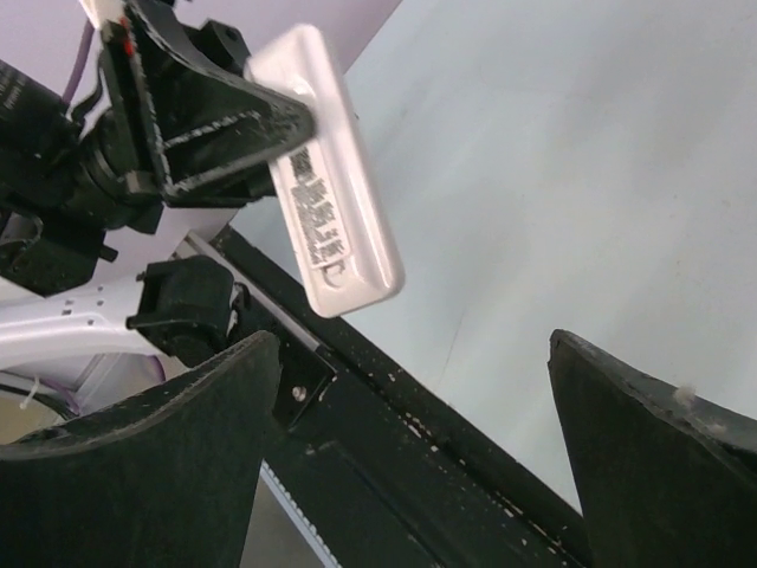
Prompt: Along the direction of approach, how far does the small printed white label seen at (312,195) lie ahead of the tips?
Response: about 9.1 centimeters

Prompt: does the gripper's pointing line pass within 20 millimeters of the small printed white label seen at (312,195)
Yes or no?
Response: no

